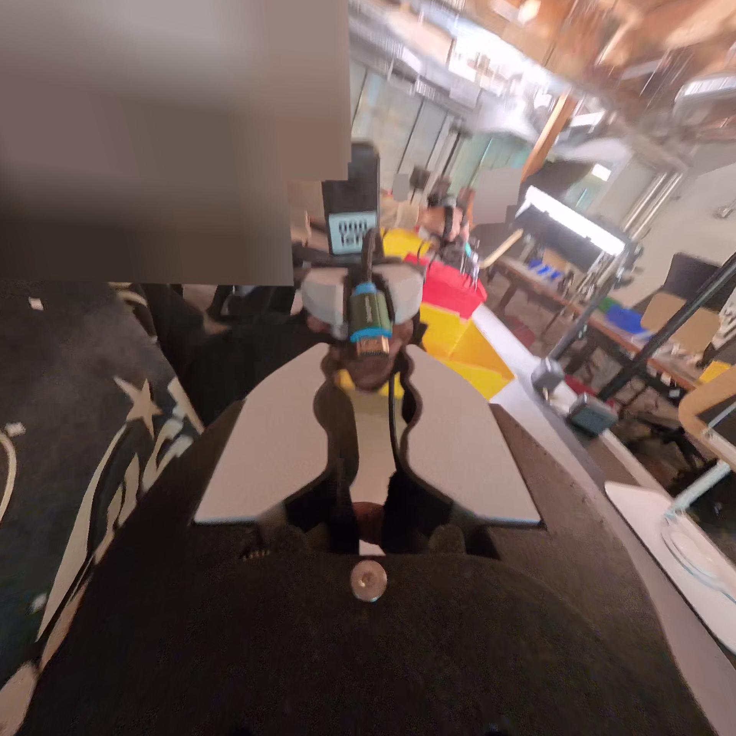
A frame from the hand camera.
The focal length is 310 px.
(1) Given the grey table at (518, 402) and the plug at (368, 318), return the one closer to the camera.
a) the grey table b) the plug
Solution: b) the plug
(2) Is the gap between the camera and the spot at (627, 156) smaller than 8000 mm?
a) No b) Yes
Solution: b) Yes
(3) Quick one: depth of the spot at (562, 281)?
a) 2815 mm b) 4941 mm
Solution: a) 2815 mm
